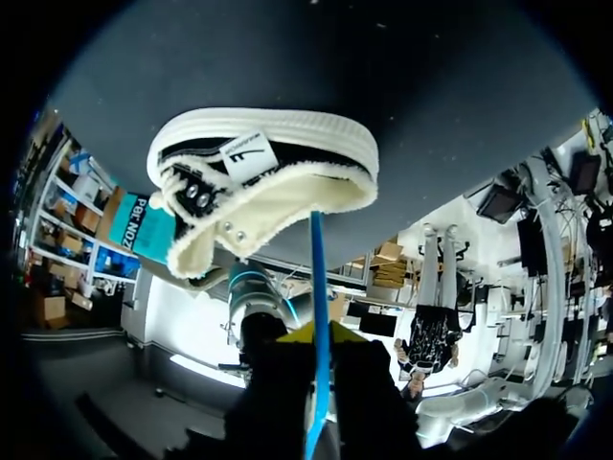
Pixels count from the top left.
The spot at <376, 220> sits 11.6 in from the camera.
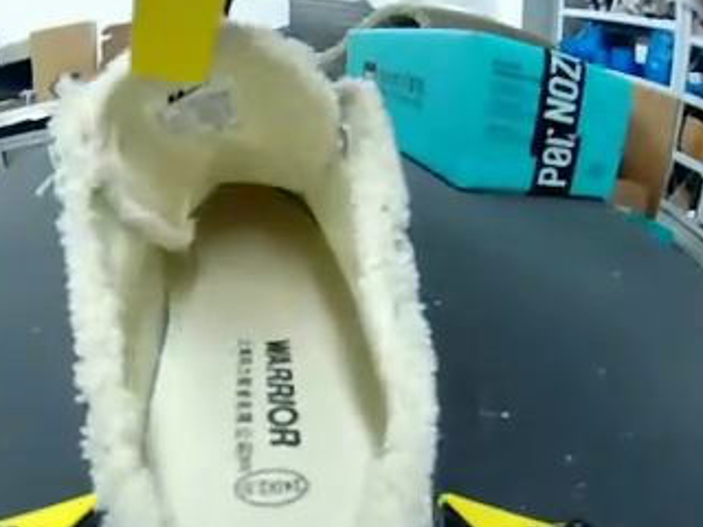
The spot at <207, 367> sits 4.6 in from the camera.
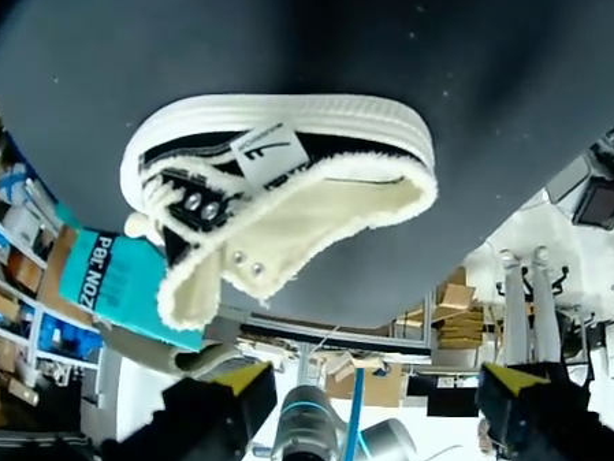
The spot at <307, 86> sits 6.6 in from the camera.
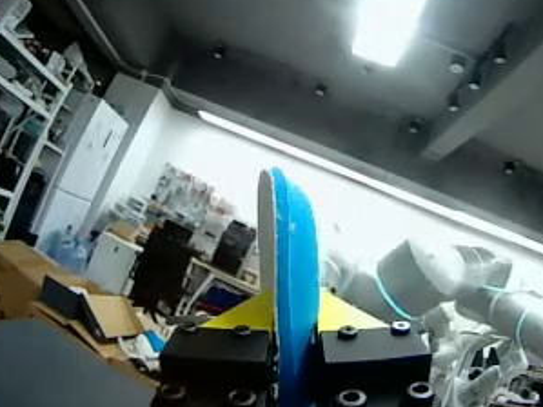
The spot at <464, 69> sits 121.9 in from the camera.
